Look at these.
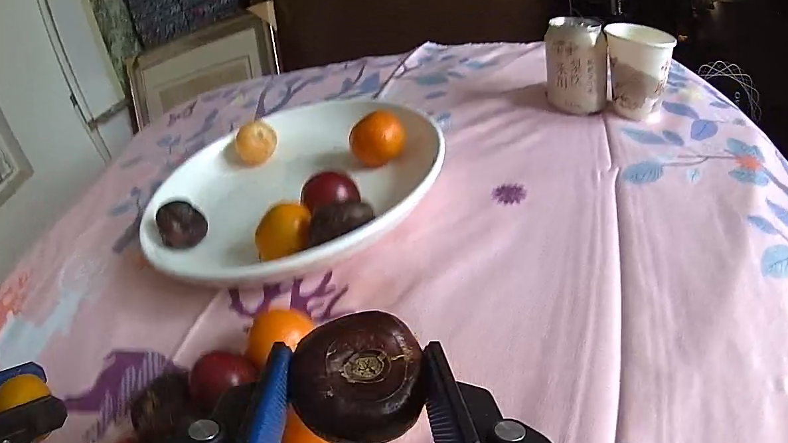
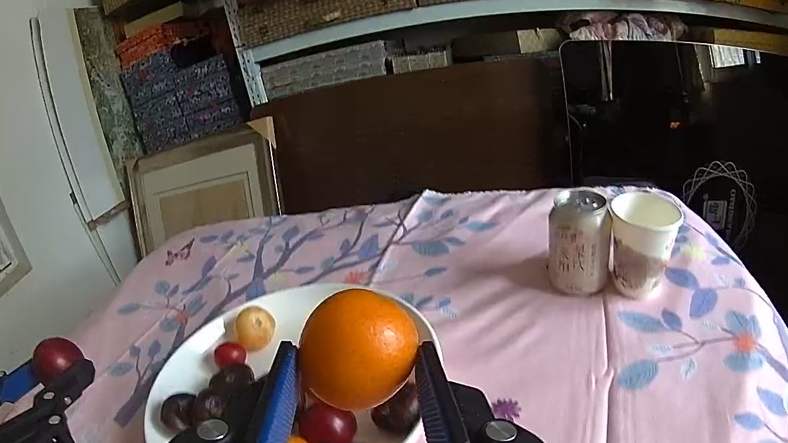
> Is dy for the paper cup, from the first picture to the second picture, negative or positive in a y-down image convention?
positive
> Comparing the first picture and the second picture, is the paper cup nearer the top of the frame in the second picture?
no
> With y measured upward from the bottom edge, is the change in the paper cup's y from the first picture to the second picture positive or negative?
negative
